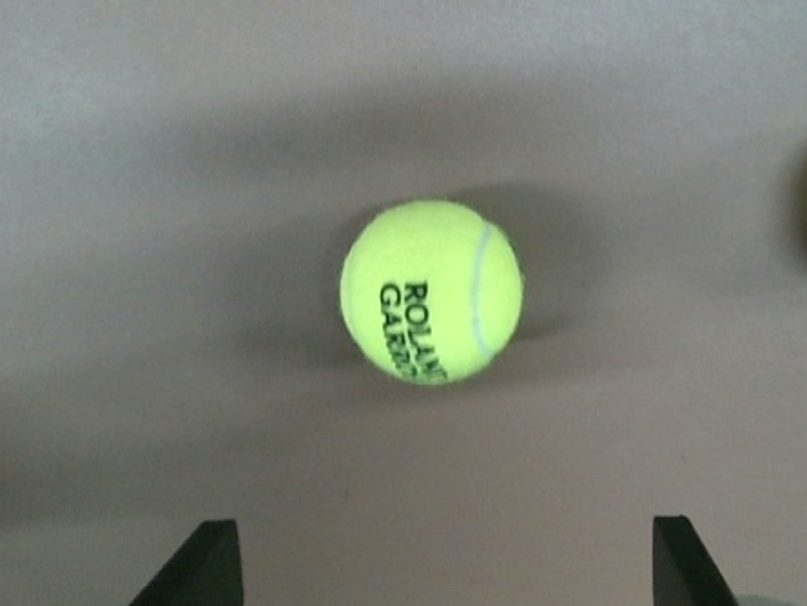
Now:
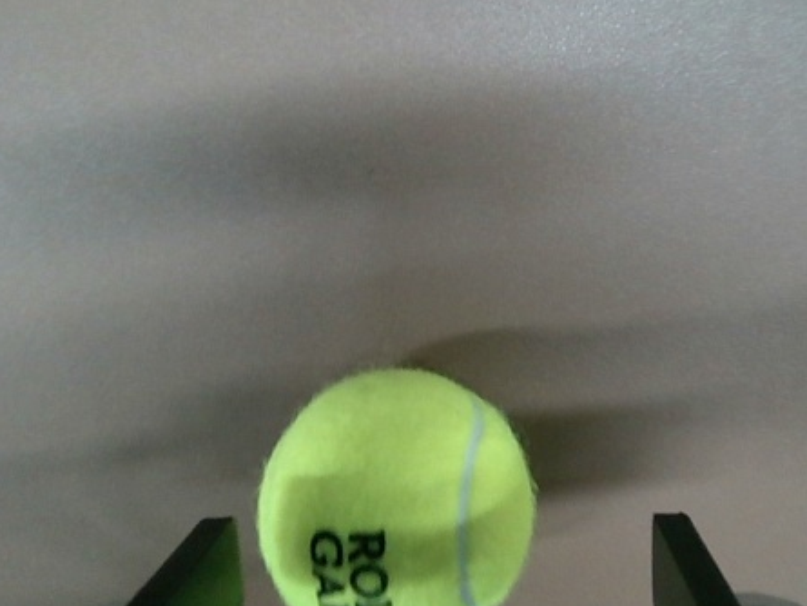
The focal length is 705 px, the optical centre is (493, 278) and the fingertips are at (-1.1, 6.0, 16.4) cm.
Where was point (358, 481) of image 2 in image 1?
[409, 256]
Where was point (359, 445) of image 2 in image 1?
[410, 236]
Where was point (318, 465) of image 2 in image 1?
[383, 248]
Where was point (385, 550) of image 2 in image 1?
[427, 294]
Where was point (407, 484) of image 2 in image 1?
[441, 257]
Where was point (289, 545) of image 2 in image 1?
[364, 296]
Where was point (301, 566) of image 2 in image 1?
[373, 309]
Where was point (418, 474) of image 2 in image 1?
[447, 252]
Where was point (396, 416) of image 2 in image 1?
[433, 220]
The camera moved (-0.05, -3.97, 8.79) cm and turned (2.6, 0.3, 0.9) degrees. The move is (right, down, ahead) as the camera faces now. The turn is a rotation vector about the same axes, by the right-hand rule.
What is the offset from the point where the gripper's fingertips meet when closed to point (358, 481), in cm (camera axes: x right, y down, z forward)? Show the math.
In image 1: (409, 256)
Lens distortion: small
Without the rotation = (409, 256) rotated by (-2.6, -0.3, -0.9) degrees = (405, 289)
Parallax in y = 289 − 481 = -192 px
Pixels from centre = 289 − 278 = 11 px
Depth = (focal length × move down − pixels from centre × move ahead) / parallax = (705 × (-3.97) − 11 × 8.79) / (-192) = (-2798.85 − 96.69) / (-192) = -2895.54 / (-192) = 15.1 cm
Right of the camera = (x − centre x) × depth / focal length = (358 − 493) × 15.1 / 705 = -2.9 cm
Down from the camera = (y − centre y) × depth / focal length = (481 − 278) × 15.1 / 705 = 4.3 cm
From the fingertips = (right, down, depth) − fingertips = (-2.9, 4.3, 15.1) − (-1.1, 6.0, 16.4) = (-1.8, -1.7, -1.3) cm
Would closing now pinch that exact spot? maybe
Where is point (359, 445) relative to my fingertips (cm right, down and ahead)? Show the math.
In image 1: (410, 236)
Lens distortion: small
Without the rotation = (410, 236) rotated by (-2.6, -0.3, -0.9) degrees = (406, 269)
Parallax in y = 269 − 445 = -176 px
Pixels from centre = 269 − 278 = -9 px
Depth = (focal length × move down − pixels from centre × move ahead) / parallax = (705 × (-3.97) − (-9) × 8.79) / (-176) = (-2798.85 − (-79.11)) / (-176) = -2719.74 / (-176) = 15.5 cm
Right of the camera = (x − centre x) × depth / focal length = (359 − 493) × 15.5 / 705 = -2.9 cm
Down from the camera = (y − centre y) × depth / focal length = (445 − 278) × 15.5 / 705 = 3.7 cm
From the fingertips = (right, down, depth) − fingertips = (-2.9, 3.7, 15.5) − (-1.1, 6.0, 16.4) = (-1.8, -2.3, -0.9) cm
Would closing now pinch that exact spot? no
